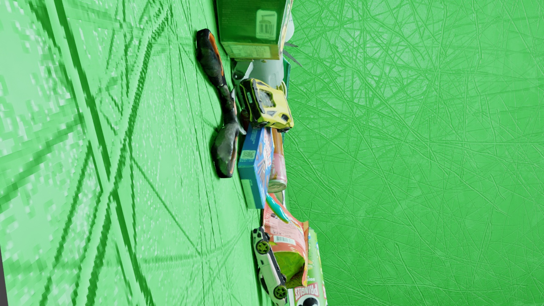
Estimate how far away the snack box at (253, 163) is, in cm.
60.6
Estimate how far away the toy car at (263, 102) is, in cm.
59.1
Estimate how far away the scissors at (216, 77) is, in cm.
45.4
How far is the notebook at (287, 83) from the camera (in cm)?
89.2
